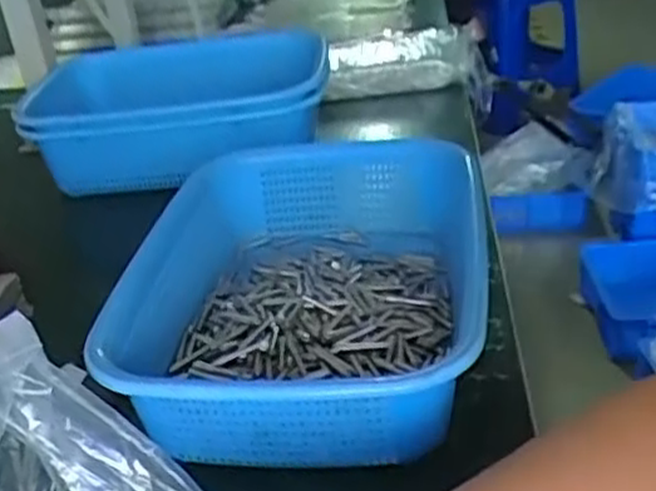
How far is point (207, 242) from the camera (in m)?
0.478
